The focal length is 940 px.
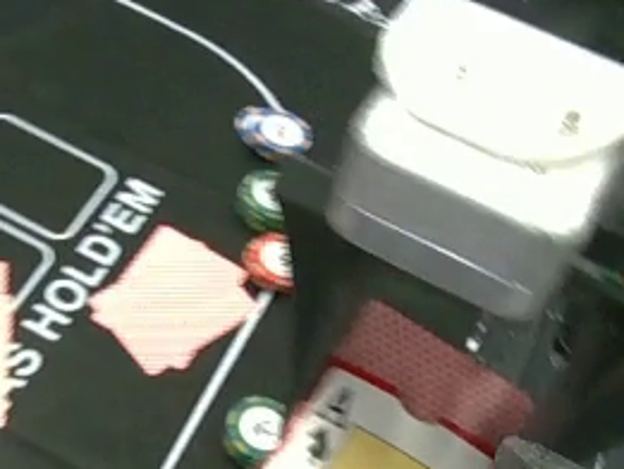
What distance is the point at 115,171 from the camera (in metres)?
0.624

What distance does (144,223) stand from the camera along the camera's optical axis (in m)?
0.604

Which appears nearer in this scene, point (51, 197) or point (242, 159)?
point (51, 197)

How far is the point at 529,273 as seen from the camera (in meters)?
0.163

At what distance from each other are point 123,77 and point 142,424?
10.75 inches

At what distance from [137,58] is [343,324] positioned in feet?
1.523

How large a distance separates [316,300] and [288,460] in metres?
0.050

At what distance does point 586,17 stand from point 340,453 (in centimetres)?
13.6

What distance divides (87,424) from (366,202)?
381 mm

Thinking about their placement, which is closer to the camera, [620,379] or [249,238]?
[620,379]

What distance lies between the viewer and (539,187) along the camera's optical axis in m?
0.156

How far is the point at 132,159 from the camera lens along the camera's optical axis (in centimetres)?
63.4

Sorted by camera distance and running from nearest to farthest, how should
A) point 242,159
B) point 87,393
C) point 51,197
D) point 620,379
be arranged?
point 620,379
point 87,393
point 51,197
point 242,159

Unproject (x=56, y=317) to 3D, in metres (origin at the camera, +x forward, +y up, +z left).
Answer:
(0.543, -0.048, 0.152)

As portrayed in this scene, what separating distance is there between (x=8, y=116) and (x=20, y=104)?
0.57 inches

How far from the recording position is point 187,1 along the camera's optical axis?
74.6 centimetres

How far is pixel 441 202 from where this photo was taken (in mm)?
160

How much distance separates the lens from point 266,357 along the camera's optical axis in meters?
0.569

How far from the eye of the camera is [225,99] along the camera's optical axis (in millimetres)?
693

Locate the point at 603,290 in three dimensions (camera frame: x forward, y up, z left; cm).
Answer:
(21.1, -1.3, -6.3)

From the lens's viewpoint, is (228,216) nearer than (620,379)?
No

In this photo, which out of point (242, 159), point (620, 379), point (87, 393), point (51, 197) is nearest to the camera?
point (620, 379)

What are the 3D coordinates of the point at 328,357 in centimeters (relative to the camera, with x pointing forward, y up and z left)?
(28.8, -3.8, -0.5)
